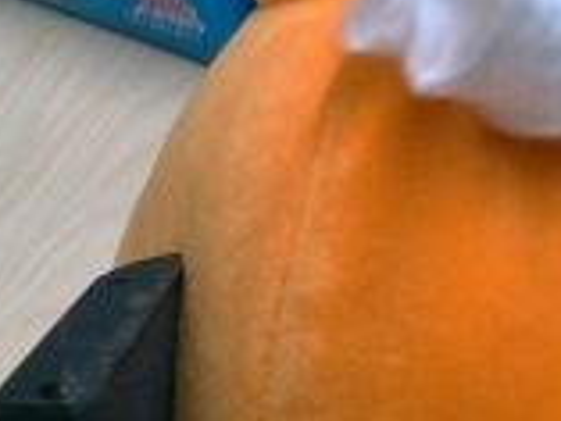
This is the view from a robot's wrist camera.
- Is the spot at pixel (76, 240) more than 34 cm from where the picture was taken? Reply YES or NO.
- NO
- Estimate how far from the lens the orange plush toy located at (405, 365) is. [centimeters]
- The camera is 7.5 cm from the orange plush toy located at (405, 365).
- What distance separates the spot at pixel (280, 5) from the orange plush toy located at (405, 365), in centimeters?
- About 4.9 cm.
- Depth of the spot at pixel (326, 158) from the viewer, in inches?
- 3.2 in or so.
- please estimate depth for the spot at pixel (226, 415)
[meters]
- It's 0.078 m away.
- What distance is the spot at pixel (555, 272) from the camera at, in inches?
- Close to 3.1 in.
